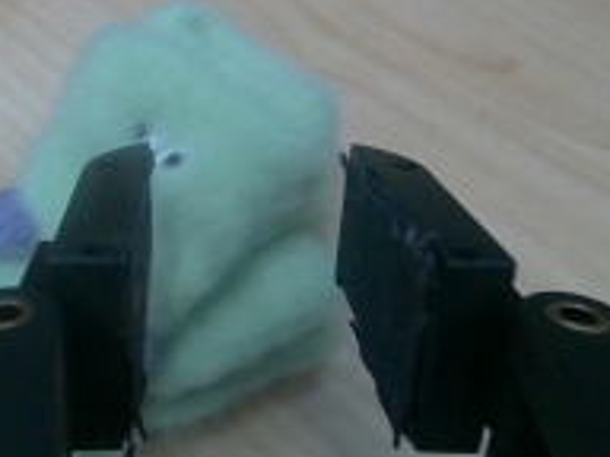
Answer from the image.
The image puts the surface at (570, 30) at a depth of 250 mm.
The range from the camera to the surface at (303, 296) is 149 mm.
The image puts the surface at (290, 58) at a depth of 228 mm.
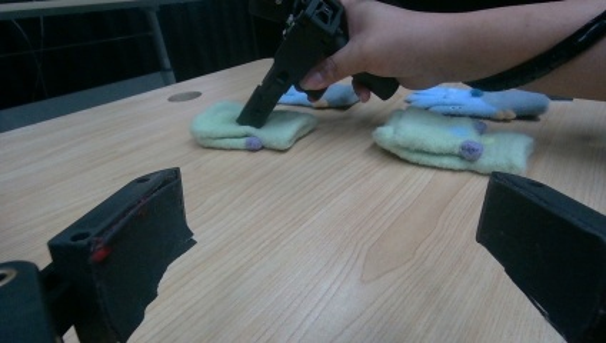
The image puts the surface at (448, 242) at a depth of 178 mm.
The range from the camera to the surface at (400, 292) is 153 mm.
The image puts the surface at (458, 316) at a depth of 140 mm.
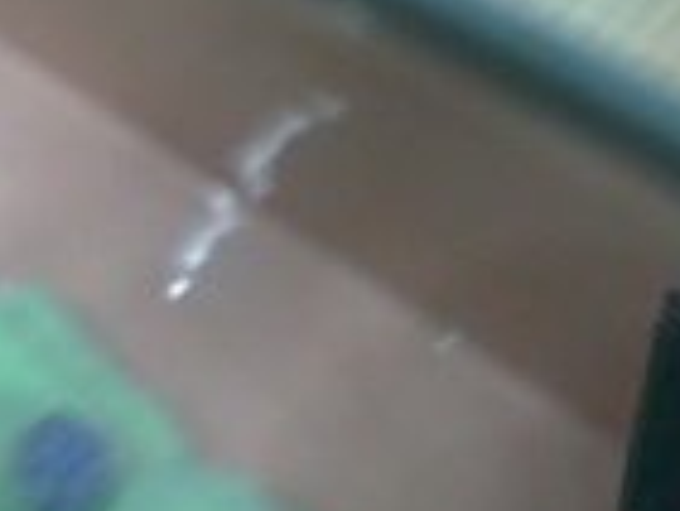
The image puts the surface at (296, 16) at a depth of 149 mm.
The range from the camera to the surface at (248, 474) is 194 mm.
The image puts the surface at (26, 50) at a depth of 223 mm.
